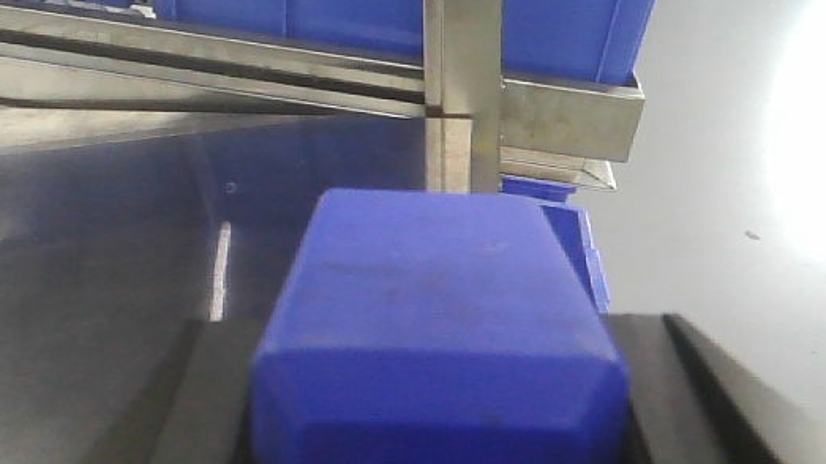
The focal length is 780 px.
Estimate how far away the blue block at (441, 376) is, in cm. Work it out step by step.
True size ≈ 3.9 cm
Endpoints: (253, 376), (626, 376)
Size in pixels = 626 - 253 = 373 px
Depth = focal length × true size / size in pixels = 780 × 3.9 / 373 = 8.2 cm
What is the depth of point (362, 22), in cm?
70.7
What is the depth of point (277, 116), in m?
0.675
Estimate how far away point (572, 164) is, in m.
0.745
